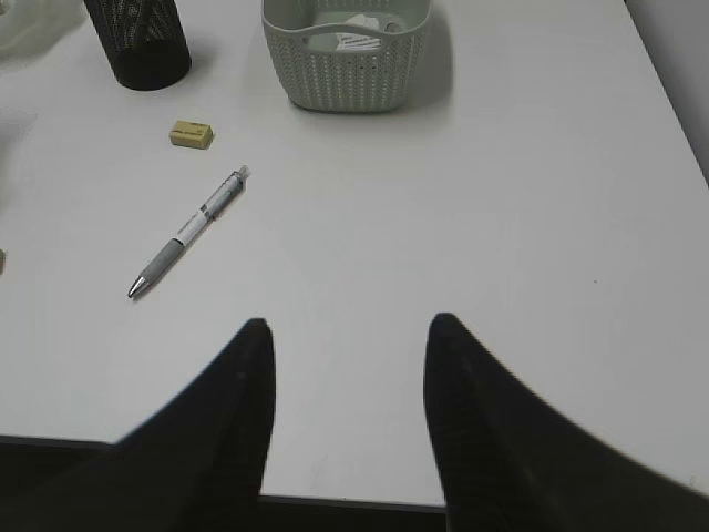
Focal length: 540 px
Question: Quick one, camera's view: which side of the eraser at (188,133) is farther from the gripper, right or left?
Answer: left

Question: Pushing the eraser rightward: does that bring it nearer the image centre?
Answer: yes

